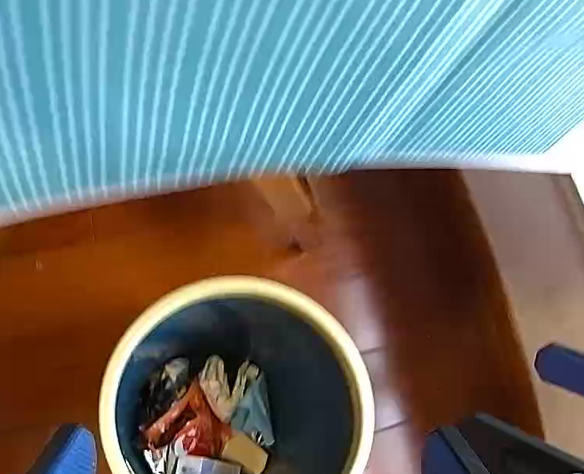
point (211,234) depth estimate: 717 mm
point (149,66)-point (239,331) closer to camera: Point (149,66)
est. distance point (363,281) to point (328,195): 154 mm
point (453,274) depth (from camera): 844 mm
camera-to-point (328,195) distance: 812 mm
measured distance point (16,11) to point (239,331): 488 mm
